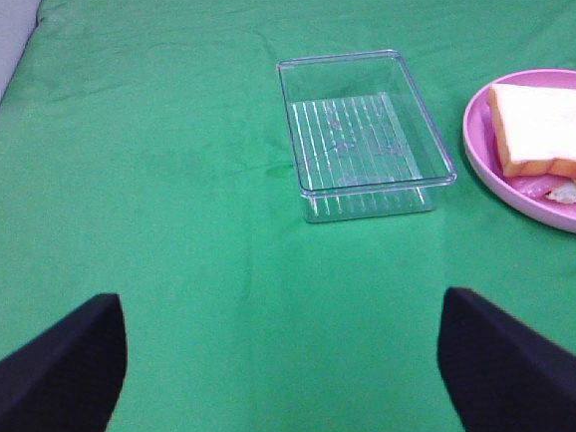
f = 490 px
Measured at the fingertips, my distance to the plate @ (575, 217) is 37.7 cm.
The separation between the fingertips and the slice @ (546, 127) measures 41.3 cm.
